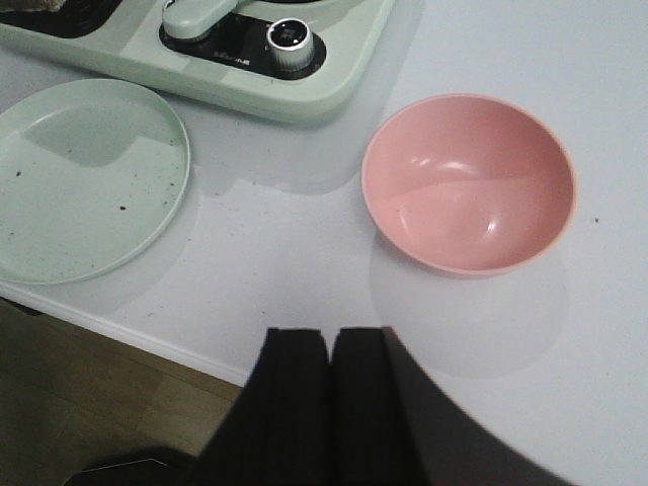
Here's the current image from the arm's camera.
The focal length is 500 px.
* **closer to camera (the spot at pixel column 389, row 184 vs the spot at pixel column 413, row 449):** The spot at pixel column 413, row 449
* **distance the spot at pixel column 498, row 197 to the spot at pixel column 561, row 410:** 15 cm
* **the spot at pixel column 191, row 308 depth value:** 35 cm
* **the spot at pixel column 74, row 26 camera depth:** 40 cm
* **Euclidean the spot at pixel column 141, row 132–the spot at pixel column 191, row 308:** 16 cm
